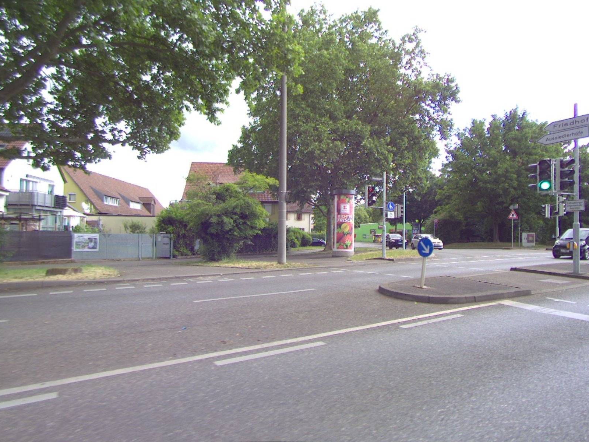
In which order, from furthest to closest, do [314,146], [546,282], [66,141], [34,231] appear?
[314,146] > [34,231] > [66,141] > [546,282]

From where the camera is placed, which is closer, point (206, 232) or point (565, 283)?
point (565, 283)

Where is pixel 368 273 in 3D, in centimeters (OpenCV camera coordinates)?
(225, 155, 1120)

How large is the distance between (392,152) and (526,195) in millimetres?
22366

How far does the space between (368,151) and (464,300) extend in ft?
61.1

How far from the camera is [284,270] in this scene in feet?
39.7

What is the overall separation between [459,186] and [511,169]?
5.08 m

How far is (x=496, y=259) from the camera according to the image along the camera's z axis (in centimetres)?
1671

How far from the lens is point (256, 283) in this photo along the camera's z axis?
9.23 meters

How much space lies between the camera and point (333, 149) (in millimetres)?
24465

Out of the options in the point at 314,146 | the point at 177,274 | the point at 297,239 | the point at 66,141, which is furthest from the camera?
the point at 297,239

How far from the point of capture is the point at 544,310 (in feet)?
21.6

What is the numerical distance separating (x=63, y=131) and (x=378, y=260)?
14982 millimetres

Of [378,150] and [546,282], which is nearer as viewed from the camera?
[546,282]

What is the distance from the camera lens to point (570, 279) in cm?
1016

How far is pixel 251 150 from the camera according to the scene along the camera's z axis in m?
28.7

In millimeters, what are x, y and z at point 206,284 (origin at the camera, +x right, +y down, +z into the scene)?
(-2209, 1529, 8969)

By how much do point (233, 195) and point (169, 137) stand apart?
4901 mm

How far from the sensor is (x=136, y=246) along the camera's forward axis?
24476 mm

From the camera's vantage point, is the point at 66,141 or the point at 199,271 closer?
the point at 199,271

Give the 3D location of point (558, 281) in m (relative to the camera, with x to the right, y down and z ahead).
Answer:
(6.94, 1.53, 9.91)

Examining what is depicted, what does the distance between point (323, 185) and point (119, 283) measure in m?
24.3

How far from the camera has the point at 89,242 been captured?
21825 millimetres
